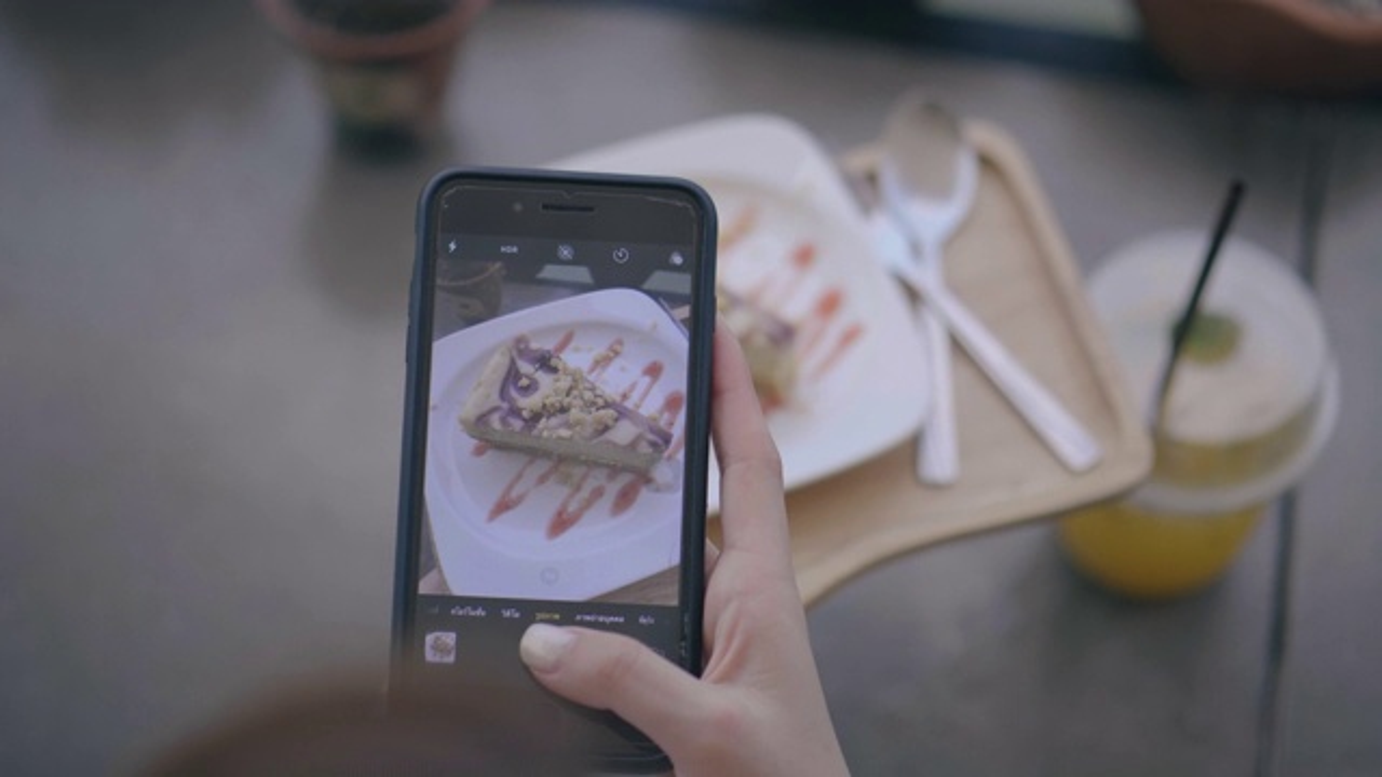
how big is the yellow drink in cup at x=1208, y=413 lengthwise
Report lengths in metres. Along its longest axis, the yellow drink in cup at x=1208, y=413 measures 0.156 metres.
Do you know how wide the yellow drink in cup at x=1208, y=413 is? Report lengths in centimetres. For the yellow drink in cup at x=1208, y=413, the width is 8.5 centimetres.
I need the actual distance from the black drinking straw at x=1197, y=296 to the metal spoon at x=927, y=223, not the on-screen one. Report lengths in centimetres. Measured in 3D, the distance from the black drinking straw at x=1197, y=296 to the metal spoon at x=927, y=223 is 11.1 centimetres.
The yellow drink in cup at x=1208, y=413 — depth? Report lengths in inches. The camera is separated from the yellow drink in cup at x=1208, y=413 by 36.5 inches.
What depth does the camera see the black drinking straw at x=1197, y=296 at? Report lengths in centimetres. Measured from the camera, the black drinking straw at x=1197, y=296 is 84.9 centimetres away.
